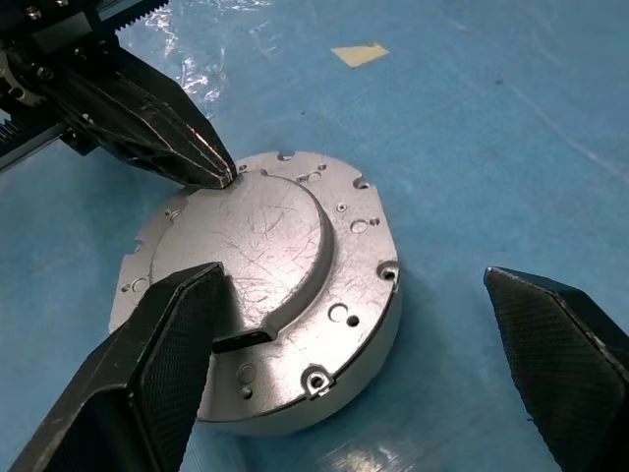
Q: Find the depth of the spot at pixel (598, 223). I need it in inches. Roughly is fine. Tell me briefly.
A: Depth: 6 in.
Q: How far does the lid near (257, 251) sit from the spot at pixel (615, 375)? I need it in inches. Roughly is fine. Answer in a sentence.
A: It's about 3 in.
Q: How much distance separates the camera from the lid near (257, 251)? I need it in inches. Roughly is fine. Tell me briefly.
A: About 4 in from the camera.
Q: How far back from the lens is the spot at pixel (257, 122)? I need it in inches. Roughly is fine. Tell me briefly.
A: Looks like 9 in.
Q: The spot at pixel (615, 375) — depth? I need it in inches. Roughly is fine. Tell me briefly.
A: 2 in, roughly.
Q: whats closer to the camera the spot at pixel (591, 87) or the spot at pixel (548, 262)
Tell me briefly.
A: The spot at pixel (548, 262), it seems.
Q: The spot at pixel (513, 131) or the spot at pixel (239, 283), which one's closer? Tell me briefly.
A: Going with the spot at pixel (239, 283).
